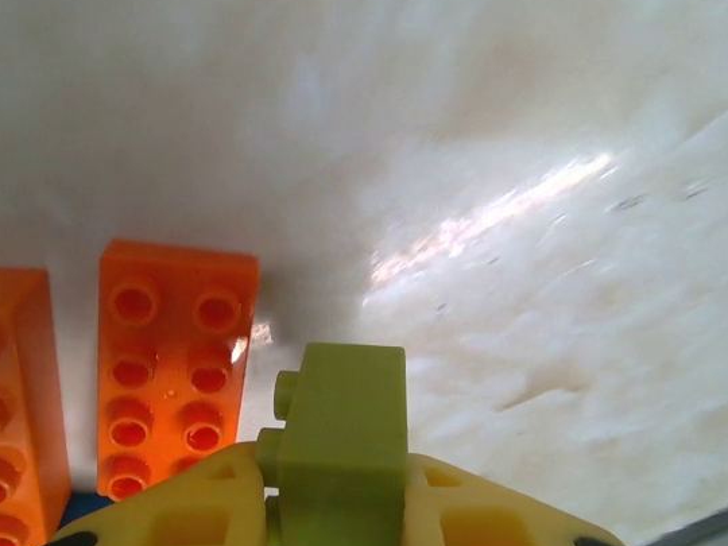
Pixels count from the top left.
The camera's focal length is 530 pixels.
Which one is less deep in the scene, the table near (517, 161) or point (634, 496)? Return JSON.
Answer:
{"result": "table near (517, 161)"}
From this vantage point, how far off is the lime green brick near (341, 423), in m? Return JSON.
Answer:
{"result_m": 0.082}
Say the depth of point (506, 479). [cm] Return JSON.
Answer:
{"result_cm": 15.9}
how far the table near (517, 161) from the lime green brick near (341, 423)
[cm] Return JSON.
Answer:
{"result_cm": 7.1}
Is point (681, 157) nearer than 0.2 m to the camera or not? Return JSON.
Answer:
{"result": true}
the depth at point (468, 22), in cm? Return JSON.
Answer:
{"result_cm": 10.6}
